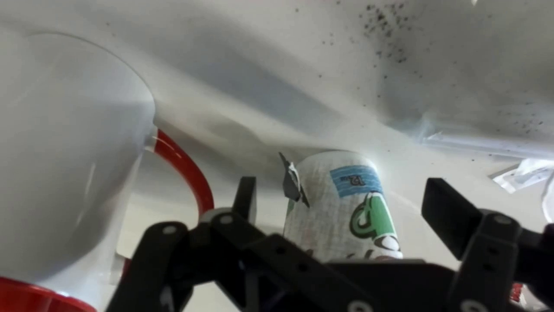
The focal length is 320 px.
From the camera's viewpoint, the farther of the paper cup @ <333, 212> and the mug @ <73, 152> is the paper cup.
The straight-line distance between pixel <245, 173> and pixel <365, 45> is 12.6 centimetres.
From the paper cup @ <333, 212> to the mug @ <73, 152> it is 12.5 centimetres.
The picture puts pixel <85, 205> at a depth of 11.6 centimetres.
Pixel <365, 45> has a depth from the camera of 14.3 centimetres.
